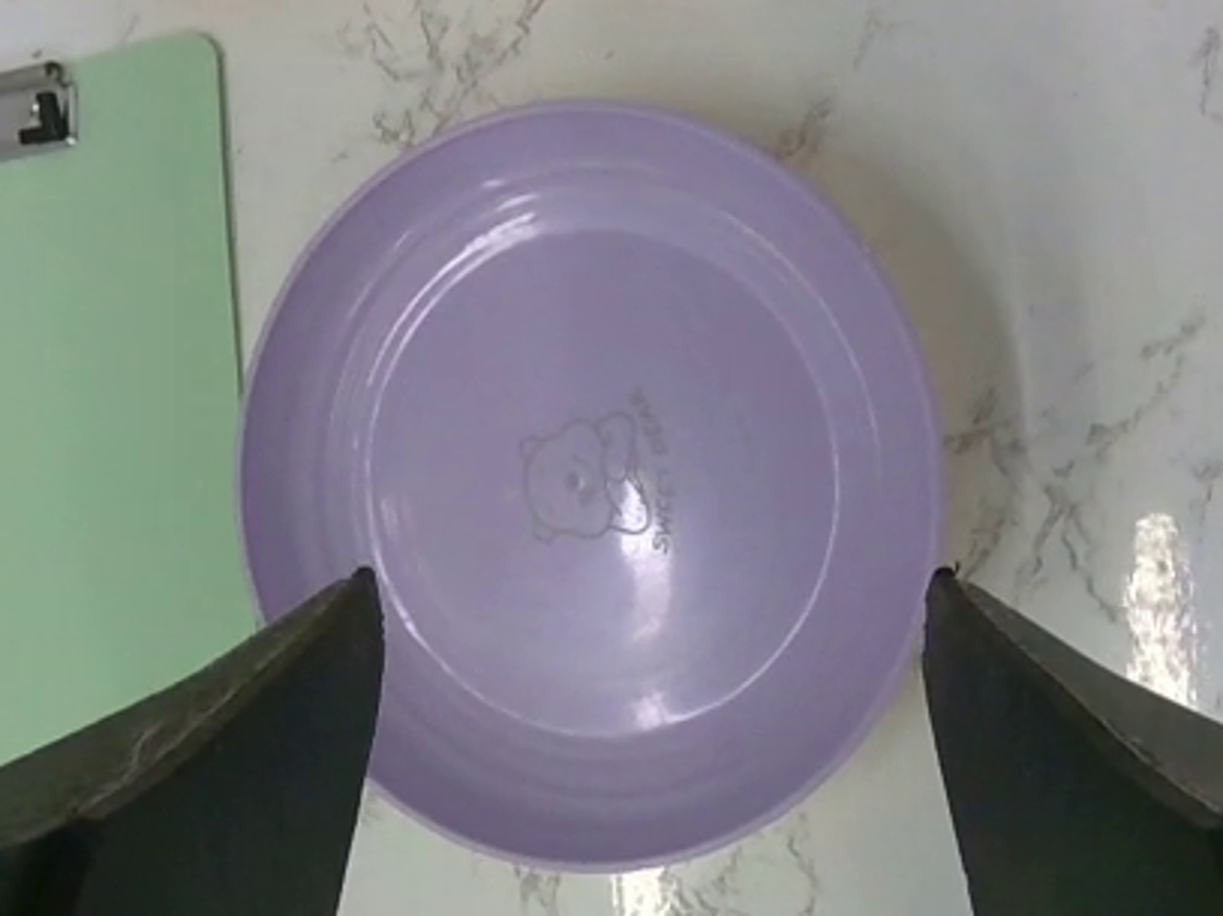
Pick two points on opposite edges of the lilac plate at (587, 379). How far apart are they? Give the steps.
Actual size ≈ 19.6 cm
Edge pixels: (391, 169), (803, 793)
Apparent size = sqrt((803 - 391)^2 + (793 - 169)^2) = 748 px
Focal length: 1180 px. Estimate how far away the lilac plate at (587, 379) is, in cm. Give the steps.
Distance = focal length * actual size / apparent size = 1180 * 19.6 / 748 = 30.9 cm
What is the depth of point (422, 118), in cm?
35.7
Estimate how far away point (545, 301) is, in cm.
33.3
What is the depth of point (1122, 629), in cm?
29.6
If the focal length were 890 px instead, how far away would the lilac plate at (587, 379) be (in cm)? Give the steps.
Distance = focal length * actual size / apparent size = 890 * 19.6 / 748 = 23.3 cm
